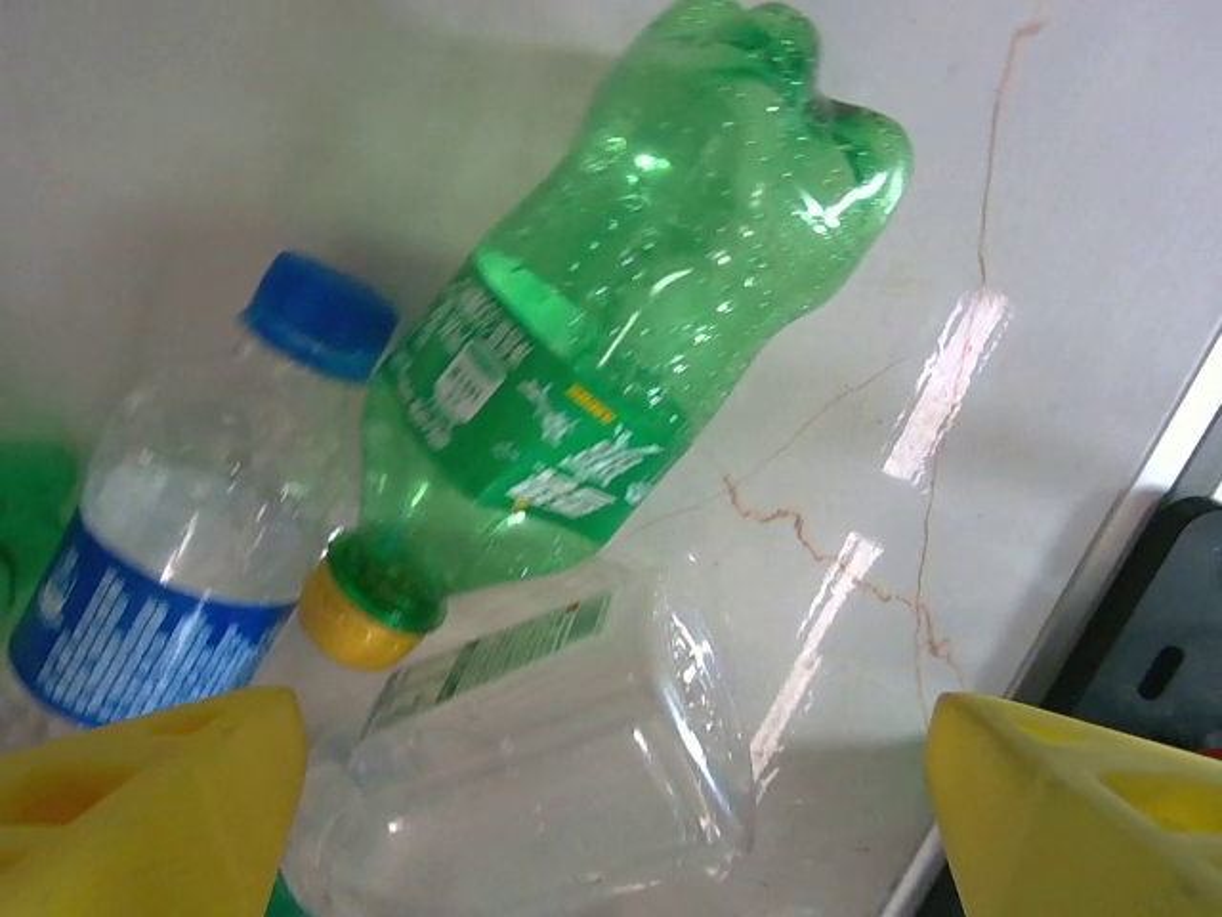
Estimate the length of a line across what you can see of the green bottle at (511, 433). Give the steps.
True span ≈ 15.2 cm
Endpoints: (333, 648), (812, 73)
Span in pixels = √((812 − 333)² + (648 − 73)²) = 748 px
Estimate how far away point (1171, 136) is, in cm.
16.6
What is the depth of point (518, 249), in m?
0.14
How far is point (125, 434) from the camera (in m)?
0.16
